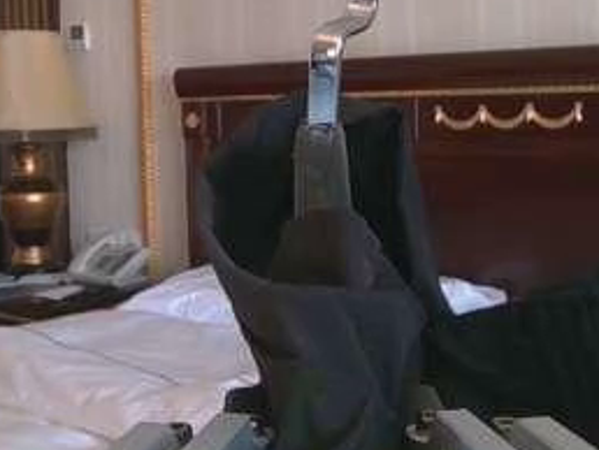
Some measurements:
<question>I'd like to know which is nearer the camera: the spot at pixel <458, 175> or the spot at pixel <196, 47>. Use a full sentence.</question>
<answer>Checking the spot at pixel <458, 175> against the spot at pixel <196, 47>, the one with less depth is the spot at pixel <458, 175>.</answer>
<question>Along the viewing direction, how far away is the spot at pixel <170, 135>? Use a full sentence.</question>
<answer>From where the picture was taken, the spot at pixel <170, 135> is about 273 centimeters away.</answer>
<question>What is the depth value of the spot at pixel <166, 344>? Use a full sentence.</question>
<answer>From the viewpoint of this photo, the spot at pixel <166, 344> is 173 centimeters away.</answer>
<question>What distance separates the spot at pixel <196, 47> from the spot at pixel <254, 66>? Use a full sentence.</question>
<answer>The 3D distance between the spot at pixel <196, 47> and the spot at pixel <254, 66> comes to 29 centimeters.</answer>
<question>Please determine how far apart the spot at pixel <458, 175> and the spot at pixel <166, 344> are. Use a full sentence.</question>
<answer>distance from the spot at pixel <458, 175> to the spot at pixel <166, 344> is roughly 83 centimeters</answer>
